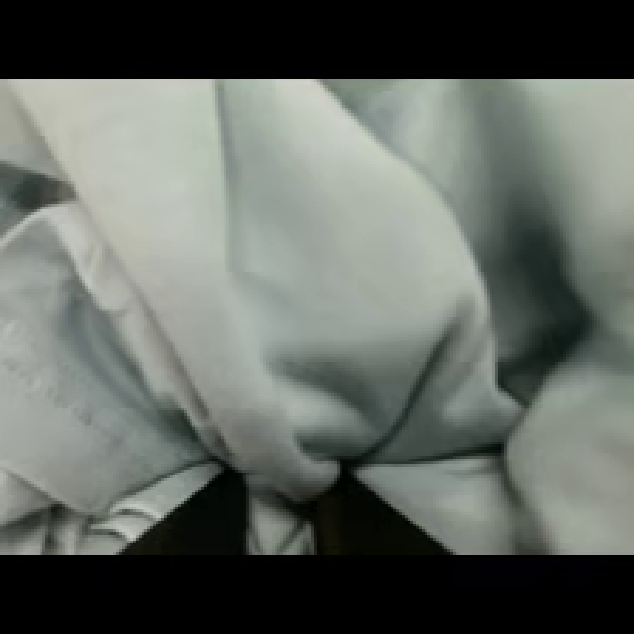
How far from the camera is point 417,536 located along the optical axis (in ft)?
0.458
